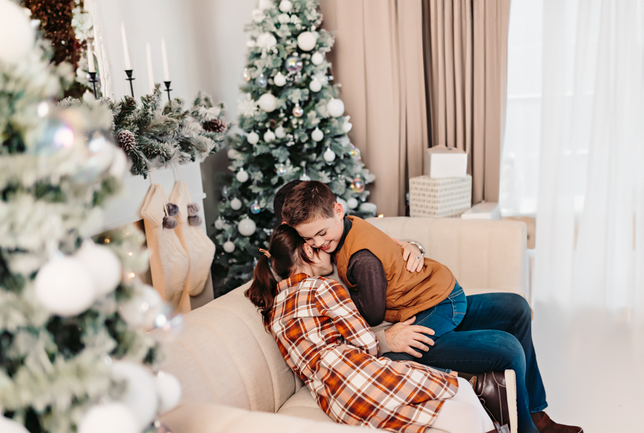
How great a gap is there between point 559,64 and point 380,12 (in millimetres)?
1108

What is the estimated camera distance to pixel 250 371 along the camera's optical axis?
4.33ft

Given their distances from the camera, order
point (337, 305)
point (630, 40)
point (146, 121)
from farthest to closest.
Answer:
1. point (630, 40)
2. point (146, 121)
3. point (337, 305)

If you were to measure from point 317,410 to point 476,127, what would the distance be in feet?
7.14

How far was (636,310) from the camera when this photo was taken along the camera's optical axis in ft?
7.90

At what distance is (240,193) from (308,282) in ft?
5.21

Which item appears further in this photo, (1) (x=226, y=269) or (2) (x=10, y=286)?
(1) (x=226, y=269)

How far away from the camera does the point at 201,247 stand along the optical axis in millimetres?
2047

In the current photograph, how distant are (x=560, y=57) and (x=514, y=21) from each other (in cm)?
42

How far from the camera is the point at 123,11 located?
7.91 feet

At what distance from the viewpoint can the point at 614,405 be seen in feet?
6.14

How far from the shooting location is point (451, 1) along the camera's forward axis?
2.83 meters

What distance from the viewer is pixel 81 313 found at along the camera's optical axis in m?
0.56

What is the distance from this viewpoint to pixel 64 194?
0.53 m

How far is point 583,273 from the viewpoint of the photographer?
2553 mm

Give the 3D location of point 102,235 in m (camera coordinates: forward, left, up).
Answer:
(0.69, 0.32, -0.03)

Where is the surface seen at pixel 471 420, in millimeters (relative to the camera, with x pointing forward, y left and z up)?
(1121, -356, -484)

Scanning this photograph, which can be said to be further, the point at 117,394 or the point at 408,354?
the point at 408,354

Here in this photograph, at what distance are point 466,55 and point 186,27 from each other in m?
1.79

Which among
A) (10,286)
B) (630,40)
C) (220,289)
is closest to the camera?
(10,286)

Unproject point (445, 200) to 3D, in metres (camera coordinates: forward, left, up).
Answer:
(2.70, -0.70, 0.09)

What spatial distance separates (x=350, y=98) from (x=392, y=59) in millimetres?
365
